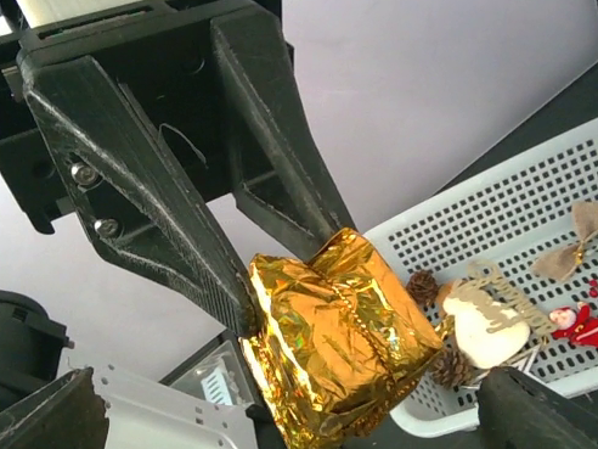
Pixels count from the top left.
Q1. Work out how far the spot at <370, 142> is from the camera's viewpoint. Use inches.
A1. About 27.9 in

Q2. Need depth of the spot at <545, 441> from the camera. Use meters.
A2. About 0.072 m

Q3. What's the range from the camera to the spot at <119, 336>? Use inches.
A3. About 28.0 in

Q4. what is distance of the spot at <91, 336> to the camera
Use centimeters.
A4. About 69.3 cm

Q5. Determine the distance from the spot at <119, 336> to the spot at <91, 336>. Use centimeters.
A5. About 4.0 cm

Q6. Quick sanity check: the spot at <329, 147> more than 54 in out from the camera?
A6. No

